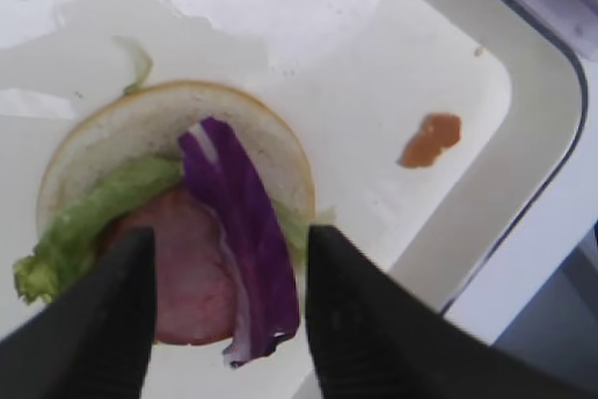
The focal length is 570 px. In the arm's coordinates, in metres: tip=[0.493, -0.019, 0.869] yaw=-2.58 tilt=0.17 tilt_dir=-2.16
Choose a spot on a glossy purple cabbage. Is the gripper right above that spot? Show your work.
Glossy purple cabbage: at (220, 175)
Where the gripper would land: (208, 193)
Offset right in the image ~ 0.003 m
Offset up in the image ~ 0.005 m
Image right, in the arm's axes = (cos(yaw), sin(yaw)) = (cos(-2.58), sin(-2.58)) = (-0.846, -0.533)
Image up, in the arm's axes = (-sin(yaw), cos(yaw)) = (0.533, -0.846)
Move = offset right * image right + offset up * image up = 0.003 * (-0.846, -0.533) + 0.005 * (0.533, -0.846) = (0.000, -0.006) m
Goal = tip + move = (0.493, -0.019) + (0.000, -0.006) = (0.493, -0.025) m
Distance to move = sqrt(0.000**2 + (-0.006)**2) = 0.006 m
Lined up (within 0.02 m)? 0.006 < 0.02, so yes
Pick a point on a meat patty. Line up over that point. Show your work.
Meat patty: at (195, 280)
Where the gripper would land: (208, 193)
Offset right in the image ~ -0.004 m
Offset up in the image ~ -0.029 m
Image right, in the arm's axes = (cos(yaw), sin(yaw)) = (cos(-2.58), sin(-2.58)) = (-0.846, -0.533)
Image up, in the arm's axes = (-sin(yaw), cos(yaw)) = (0.533, -0.846)
Move = offset right * image right + offset up * image up = -0.004 * (-0.846, -0.533) + (-0.029) * (0.533, -0.846) = (-0.012, 0.027) m
Goal = tip + move = (0.493, -0.019) + (-0.012, 0.027) = (0.481, 0.008) m
Distance to move = sqrt((-0.012)**2 + 0.027**2) = 0.030 m
Lined up already (within 0.02 m)? 0.030 >= 0.02, so no
